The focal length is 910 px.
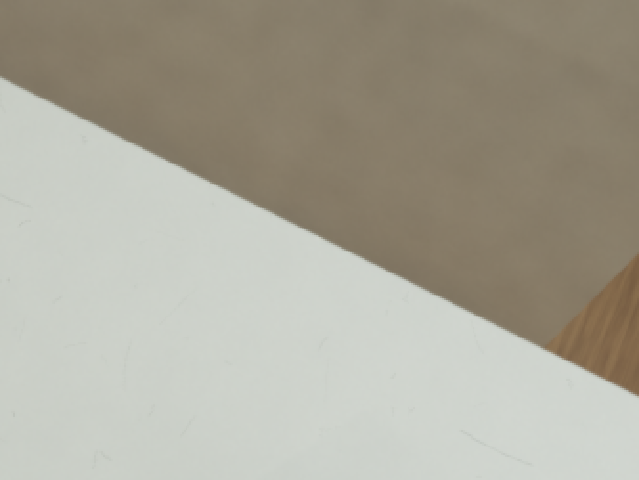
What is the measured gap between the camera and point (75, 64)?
4.013 feet

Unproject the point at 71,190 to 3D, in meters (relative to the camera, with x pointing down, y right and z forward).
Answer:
(-0.025, -0.128, 0.474)

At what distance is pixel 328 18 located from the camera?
89.0cm

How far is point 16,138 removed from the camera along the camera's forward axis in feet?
1.586

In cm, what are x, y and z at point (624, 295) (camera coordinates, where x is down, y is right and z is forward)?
(8.0, 44.0, 131.5)

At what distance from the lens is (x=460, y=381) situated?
447 mm

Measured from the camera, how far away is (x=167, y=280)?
1.499ft

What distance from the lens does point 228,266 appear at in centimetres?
46.3

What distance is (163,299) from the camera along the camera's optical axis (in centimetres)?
45.3

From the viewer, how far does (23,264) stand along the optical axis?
0.454 meters

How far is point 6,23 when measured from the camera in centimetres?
122.2
